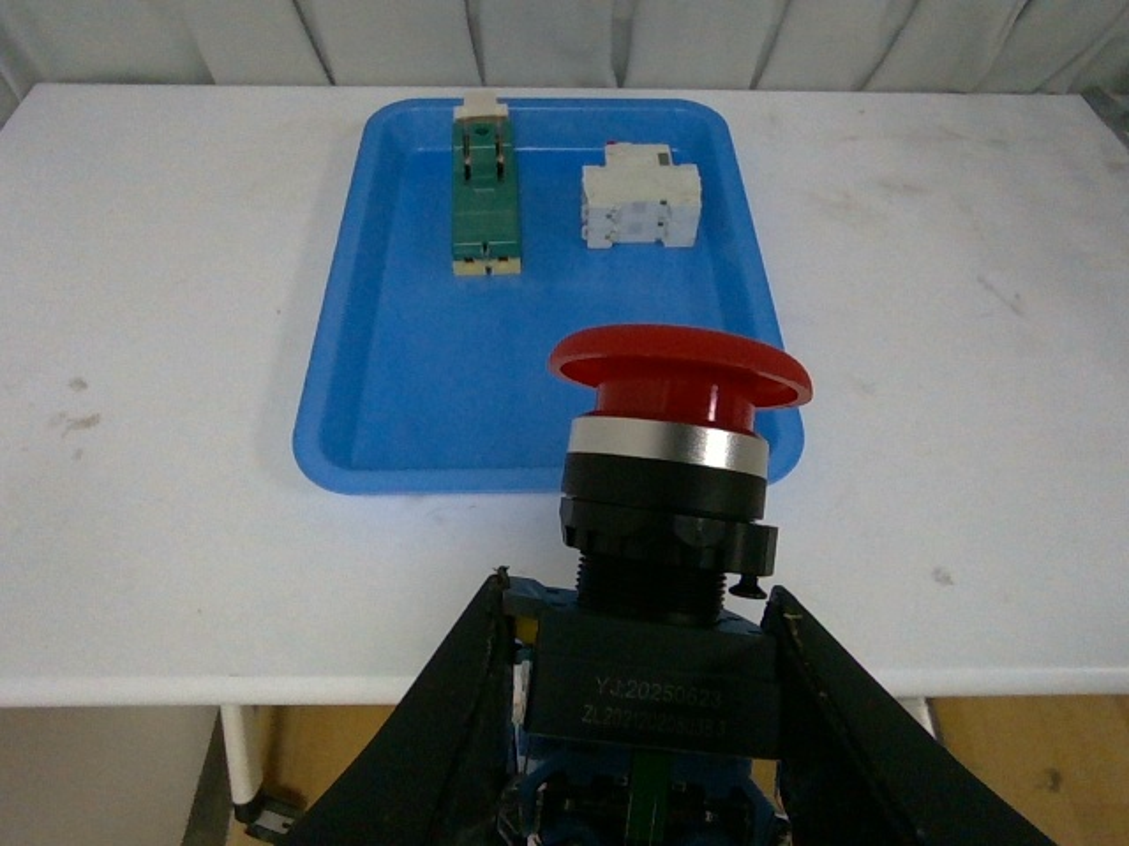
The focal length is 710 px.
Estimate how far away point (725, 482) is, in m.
0.087
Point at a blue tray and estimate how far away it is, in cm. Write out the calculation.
Pixel: (397, 378)
Edge pixels: (325, 295), (770, 295)
Span in pixels = 770 - 325 = 445 px
Real span ≈ 26.1 cm
Depth = focal length * real span / span in pixels = 710 * 26.1 / 445 = 41.6 cm
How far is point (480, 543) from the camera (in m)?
0.360
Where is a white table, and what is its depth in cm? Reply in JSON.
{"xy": [161, 441], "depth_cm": 39.1}
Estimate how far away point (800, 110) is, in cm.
57.2
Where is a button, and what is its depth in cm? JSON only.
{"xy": [674, 478], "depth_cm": 8.6}
